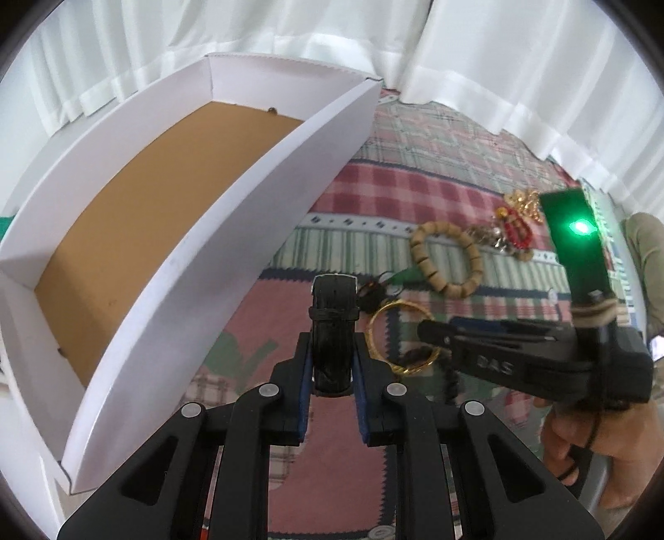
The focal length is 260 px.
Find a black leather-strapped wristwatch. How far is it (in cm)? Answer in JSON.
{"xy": [334, 328], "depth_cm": 9.9}
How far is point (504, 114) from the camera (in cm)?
35.6
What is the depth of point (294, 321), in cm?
20.5
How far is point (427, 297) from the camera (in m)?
0.227
